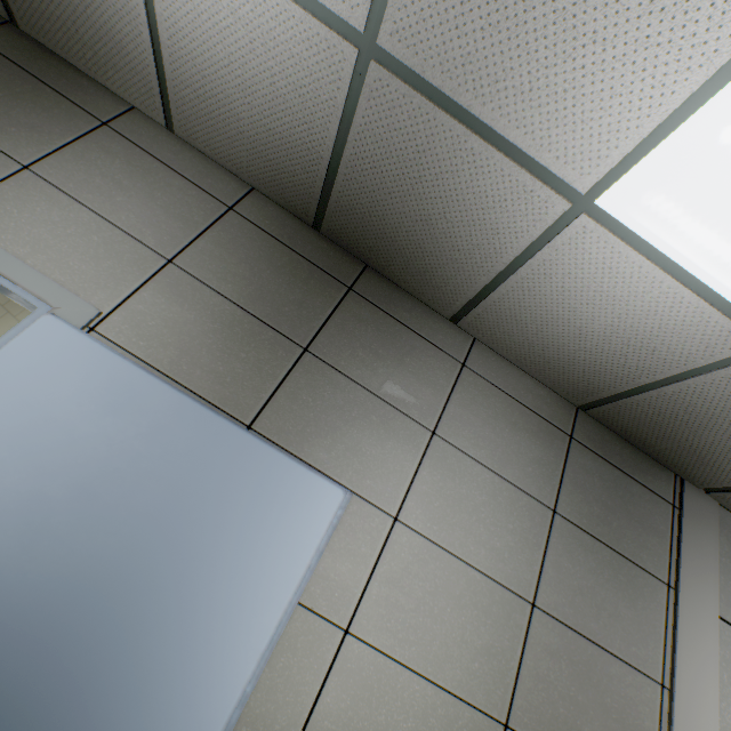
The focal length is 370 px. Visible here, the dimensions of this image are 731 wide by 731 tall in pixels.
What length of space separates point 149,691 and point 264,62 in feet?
7.69

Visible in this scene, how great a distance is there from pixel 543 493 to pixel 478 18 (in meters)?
2.12

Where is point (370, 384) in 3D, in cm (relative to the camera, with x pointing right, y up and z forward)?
(3, -10, 196)

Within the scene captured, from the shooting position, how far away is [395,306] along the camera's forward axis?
220cm

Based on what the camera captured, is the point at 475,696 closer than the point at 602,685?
Yes

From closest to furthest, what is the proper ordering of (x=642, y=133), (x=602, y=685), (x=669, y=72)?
1. (x=669, y=72)
2. (x=642, y=133)
3. (x=602, y=685)

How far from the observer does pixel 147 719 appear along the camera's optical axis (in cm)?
109

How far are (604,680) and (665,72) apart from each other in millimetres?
2489

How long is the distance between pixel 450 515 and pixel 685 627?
1.49m

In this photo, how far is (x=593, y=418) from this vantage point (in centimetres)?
237

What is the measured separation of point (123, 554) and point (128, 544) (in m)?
0.03

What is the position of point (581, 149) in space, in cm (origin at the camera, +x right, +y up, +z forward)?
(76, 76, 128)

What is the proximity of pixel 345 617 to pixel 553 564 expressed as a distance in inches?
44.5

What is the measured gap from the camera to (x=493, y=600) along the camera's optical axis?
5.72ft

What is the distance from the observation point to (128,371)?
4.86 ft

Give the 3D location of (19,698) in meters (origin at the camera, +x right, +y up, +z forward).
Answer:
(-0.99, -0.95, 1.04)

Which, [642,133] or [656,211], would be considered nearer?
[642,133]

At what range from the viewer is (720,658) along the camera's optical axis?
6.63 ft

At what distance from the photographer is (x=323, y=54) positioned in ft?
4.70

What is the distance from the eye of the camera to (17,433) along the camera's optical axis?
1.30 metres

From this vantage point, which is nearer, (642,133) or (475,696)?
(642,133)

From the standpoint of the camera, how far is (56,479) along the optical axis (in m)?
1.28

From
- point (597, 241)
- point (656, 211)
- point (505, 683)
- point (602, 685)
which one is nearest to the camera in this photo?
point (656, 211)
